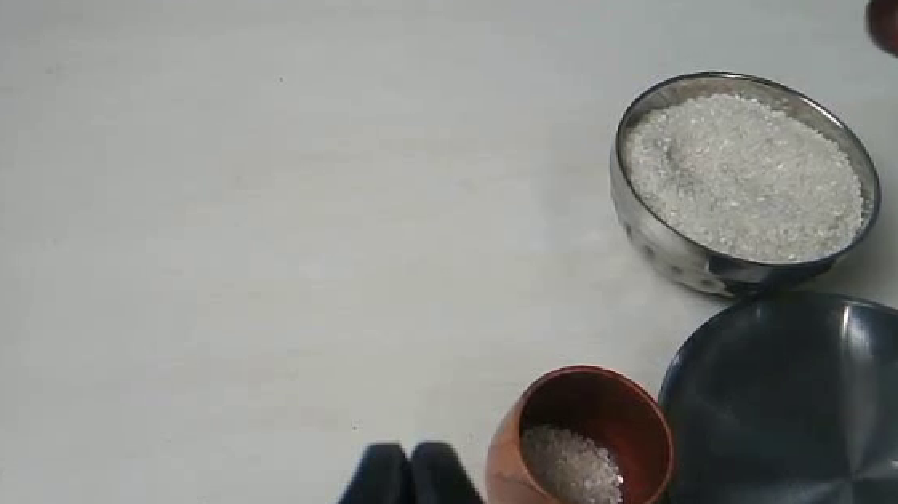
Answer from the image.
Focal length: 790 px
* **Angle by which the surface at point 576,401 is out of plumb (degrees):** 1
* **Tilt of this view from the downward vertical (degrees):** 37
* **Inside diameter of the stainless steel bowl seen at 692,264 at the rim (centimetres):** 13.5
